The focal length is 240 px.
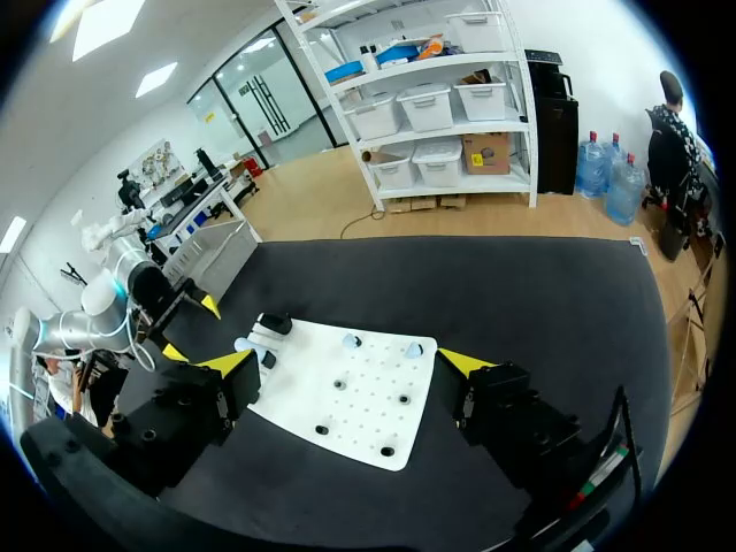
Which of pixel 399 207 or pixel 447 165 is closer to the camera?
pixel 447 165

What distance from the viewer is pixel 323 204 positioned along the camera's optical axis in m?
2.322

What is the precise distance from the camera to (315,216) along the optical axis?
221.5 centimetres

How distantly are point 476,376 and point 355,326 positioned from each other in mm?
270

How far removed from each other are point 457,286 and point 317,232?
178.7 cm

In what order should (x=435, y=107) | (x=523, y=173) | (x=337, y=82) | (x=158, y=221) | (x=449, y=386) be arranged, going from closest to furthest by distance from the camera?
(x=449, y=386)
(x=435, y=107)
(x=337, y=82)
(x=523, y=173)
(x=158, y=221)

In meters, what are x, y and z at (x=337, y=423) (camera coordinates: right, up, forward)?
(-0.018, -0.176, 0.235)

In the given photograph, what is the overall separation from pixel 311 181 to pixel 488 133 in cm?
221.5

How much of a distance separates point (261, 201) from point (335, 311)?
321.4 cm

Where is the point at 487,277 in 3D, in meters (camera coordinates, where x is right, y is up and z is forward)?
(0.181, -0.013, 0.296)

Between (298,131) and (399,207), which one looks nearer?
(399,207)

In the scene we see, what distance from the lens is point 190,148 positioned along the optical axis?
3527mm

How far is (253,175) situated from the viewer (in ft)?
13.620

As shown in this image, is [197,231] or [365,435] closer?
[365,435]

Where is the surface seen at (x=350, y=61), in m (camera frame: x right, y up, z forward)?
(-0.024, 1.589, 1.367)

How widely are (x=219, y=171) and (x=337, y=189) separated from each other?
6.558 ft

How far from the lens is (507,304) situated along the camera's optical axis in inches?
10.16

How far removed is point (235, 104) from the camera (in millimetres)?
3188

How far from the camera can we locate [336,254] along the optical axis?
17.76 inches

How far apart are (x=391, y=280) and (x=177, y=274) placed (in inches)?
27.61

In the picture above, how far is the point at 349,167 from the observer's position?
8.959ft

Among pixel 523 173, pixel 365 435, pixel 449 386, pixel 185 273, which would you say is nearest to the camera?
pixel 449 386

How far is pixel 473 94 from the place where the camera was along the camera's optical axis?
0.942 meters
